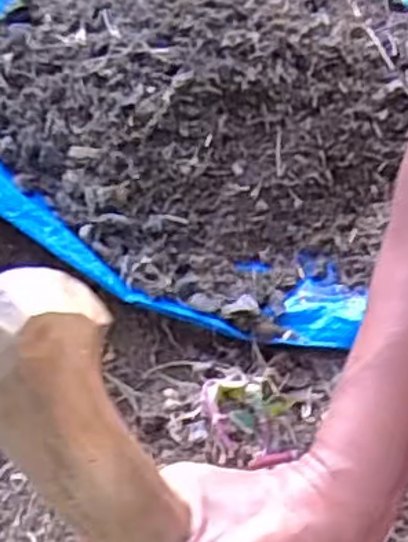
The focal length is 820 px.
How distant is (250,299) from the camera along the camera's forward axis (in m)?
0.622

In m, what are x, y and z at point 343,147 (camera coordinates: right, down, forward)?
(0.118, -0.102, 0.689)

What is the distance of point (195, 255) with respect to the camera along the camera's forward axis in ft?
2.112

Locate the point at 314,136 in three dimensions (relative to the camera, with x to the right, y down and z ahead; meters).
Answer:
(0.093, -0.110, 0.687)

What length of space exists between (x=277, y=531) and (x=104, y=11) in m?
0.540

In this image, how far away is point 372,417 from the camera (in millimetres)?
316

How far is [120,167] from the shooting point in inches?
25.80

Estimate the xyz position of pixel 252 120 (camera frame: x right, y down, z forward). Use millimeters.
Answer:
(41, -123, 686)

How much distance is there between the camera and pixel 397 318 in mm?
327

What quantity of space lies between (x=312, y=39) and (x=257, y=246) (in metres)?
0.192

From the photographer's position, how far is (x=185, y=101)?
0.669 meters

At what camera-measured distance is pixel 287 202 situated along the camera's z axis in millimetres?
667

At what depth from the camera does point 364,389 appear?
32.1 centimetres

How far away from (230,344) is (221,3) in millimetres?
297

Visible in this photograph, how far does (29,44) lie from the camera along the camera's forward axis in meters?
0.715
